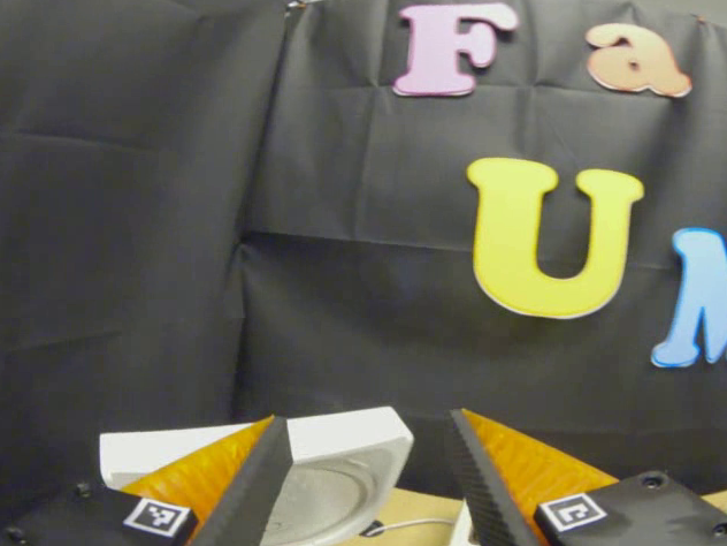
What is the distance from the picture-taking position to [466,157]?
0.695m

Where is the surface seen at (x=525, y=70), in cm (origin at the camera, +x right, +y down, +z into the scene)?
(36.0, -50.5, 64.1)

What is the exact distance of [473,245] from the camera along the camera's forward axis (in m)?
0.698

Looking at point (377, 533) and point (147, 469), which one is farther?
point (377, 533)

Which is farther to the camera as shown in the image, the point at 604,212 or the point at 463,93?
the point at 463,93

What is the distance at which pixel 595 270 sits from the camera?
61.5 cm

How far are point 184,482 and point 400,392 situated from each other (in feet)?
2.335

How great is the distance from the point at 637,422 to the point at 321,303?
2.569ft

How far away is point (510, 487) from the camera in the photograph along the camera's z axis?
0.084 metres

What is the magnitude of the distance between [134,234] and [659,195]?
42.05 inches

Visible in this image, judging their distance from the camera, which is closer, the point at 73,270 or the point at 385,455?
the point at 385,455

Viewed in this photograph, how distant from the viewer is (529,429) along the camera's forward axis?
66.2cm

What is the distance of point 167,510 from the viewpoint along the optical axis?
6.4 centimetres

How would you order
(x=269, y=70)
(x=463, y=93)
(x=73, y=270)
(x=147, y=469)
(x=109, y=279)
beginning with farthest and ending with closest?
1. (x=269, y=70)
2. (x=463, y=93)
3. (x=109, y=279)
4. (x=73, y=270)
5. (x=147, y=469)

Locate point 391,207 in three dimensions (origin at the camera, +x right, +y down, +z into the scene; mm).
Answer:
(59, -153, 749)

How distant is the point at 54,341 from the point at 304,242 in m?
0.585

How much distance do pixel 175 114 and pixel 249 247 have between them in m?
0.395

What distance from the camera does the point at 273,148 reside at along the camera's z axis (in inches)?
33.00

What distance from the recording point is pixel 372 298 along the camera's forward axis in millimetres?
760

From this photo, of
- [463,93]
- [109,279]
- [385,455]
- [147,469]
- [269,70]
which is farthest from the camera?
[269,70]

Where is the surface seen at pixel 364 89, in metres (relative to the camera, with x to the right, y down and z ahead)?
(0.001, -0.489, 0.764)

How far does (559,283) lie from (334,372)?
0.525m

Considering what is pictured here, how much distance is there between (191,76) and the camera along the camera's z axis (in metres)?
0.648
